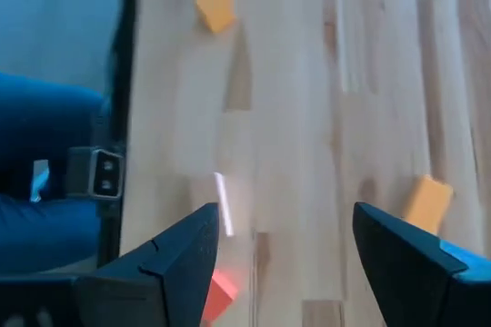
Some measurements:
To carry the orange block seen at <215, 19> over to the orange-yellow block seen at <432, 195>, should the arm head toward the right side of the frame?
yes

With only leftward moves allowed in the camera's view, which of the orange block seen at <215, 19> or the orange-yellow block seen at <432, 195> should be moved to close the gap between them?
the orange-yellow block

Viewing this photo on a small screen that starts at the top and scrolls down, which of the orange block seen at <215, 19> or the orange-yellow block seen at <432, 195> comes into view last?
the orange-yellow block

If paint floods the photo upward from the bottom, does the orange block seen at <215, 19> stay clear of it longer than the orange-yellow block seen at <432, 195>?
yes

